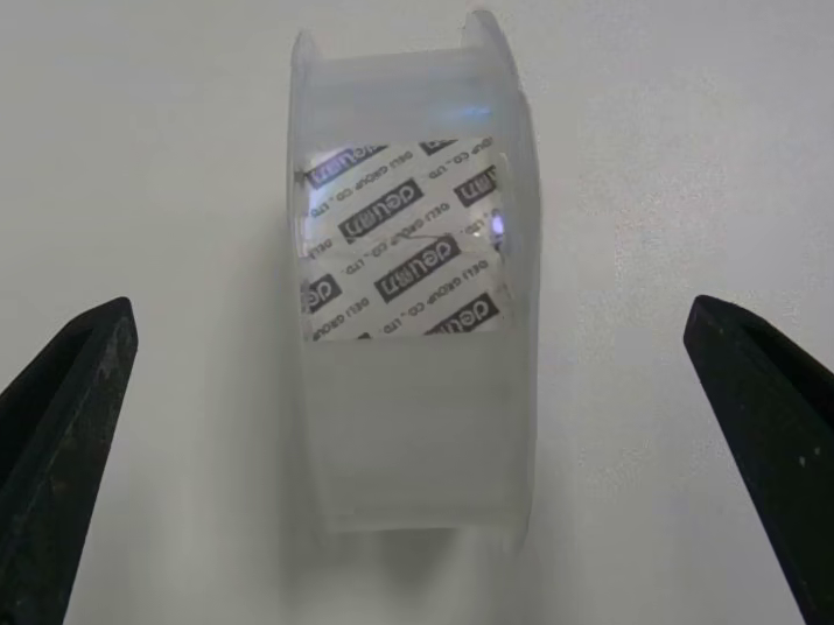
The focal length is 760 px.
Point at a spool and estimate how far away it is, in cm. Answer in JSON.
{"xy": [413, 407], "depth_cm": 12.7}
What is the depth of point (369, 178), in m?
0.120
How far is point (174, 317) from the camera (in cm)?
22.6
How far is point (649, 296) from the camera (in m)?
0.207
